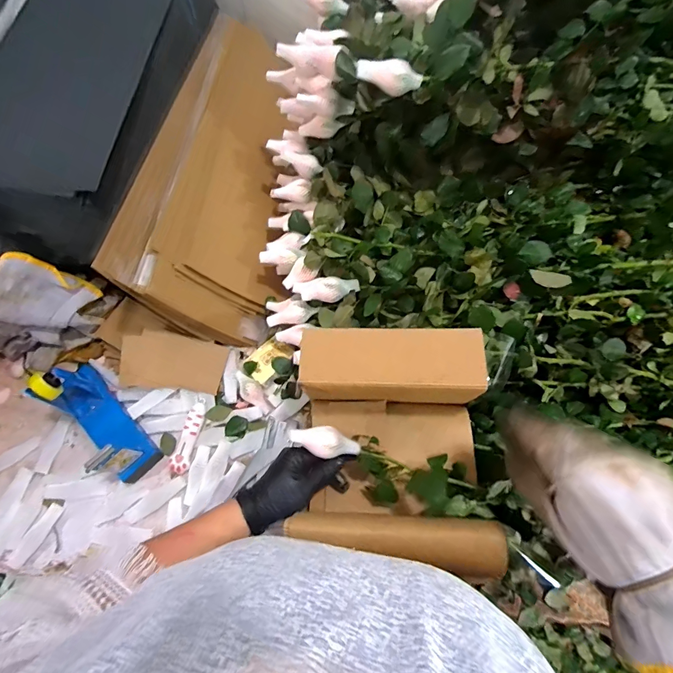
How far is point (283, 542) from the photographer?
0.311m

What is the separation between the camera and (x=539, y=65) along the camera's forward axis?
19.00 inches

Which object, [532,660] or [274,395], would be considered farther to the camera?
[274,395]

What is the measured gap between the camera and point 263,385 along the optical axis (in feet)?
2.027

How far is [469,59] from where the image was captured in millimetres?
462

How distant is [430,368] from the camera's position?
1.402 ft

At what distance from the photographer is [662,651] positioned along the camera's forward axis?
23.6 cm

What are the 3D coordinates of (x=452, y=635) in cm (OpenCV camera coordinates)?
(7.3, 18.7, 23.8)

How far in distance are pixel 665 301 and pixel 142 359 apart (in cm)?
78.2

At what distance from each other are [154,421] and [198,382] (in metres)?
0.091

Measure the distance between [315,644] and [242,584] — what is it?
0.064m

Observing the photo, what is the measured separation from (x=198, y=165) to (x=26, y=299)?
1.084ft

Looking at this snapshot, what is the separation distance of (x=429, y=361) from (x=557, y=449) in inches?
6.35

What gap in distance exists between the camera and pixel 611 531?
264 mm

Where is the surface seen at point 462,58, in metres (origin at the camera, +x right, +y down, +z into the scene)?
(0.150, -0.330, 0.451)

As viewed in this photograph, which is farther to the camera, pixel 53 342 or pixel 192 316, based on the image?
pixel 53 342

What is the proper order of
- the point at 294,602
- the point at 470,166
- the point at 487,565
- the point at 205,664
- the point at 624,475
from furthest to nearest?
the point at 470,166
the point at 487,565
the point at 624,475
the point at 294,602
the point at 205,664

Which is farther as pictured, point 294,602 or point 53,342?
point 53,342

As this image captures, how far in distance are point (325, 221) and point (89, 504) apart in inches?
21.99

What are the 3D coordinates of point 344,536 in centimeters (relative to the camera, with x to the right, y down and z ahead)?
(0.9, 20.7, 39.2)

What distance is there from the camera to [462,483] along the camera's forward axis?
446 millimetres

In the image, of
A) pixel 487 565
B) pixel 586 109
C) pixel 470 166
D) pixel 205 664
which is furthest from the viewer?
pixel 470 166

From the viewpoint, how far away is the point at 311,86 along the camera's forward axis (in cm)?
55.0
